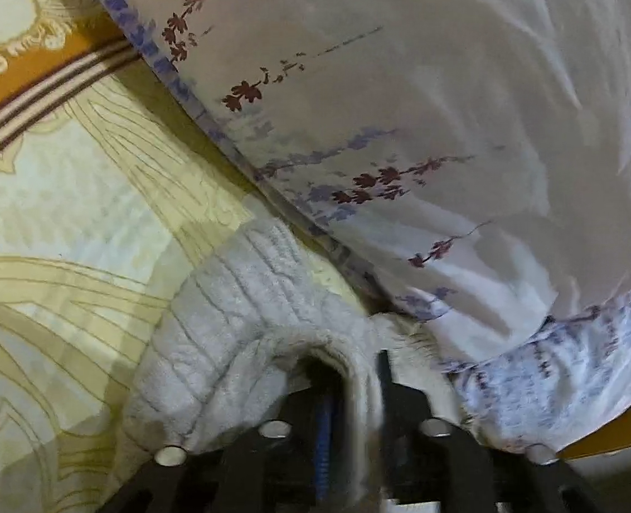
Is pixel (630, 160) nearer to the camera than pixel (586, 270), or the other way round? Tell me briefly. Answer: Of pixel (586, 270) and pixel (630, 160), the one in front from the camera's view is pixel (630, 160).
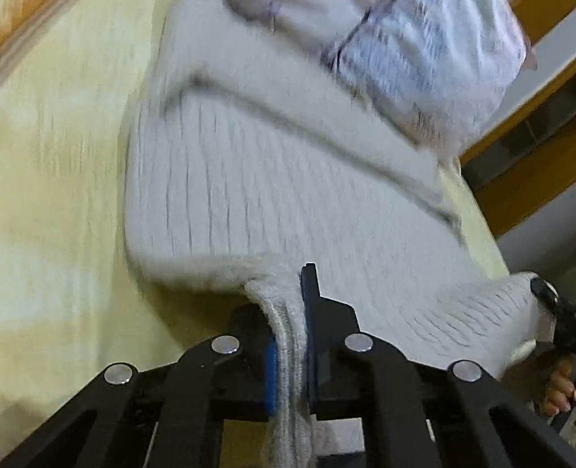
Is pixel (552, 52) nearer to the camera than pixel (236, 12), or the other way round? Tell me briefly. Answer: Of pixel (236, 12) and pixel (552, 52), the one in front from the camera's view is pixel (236, 12).
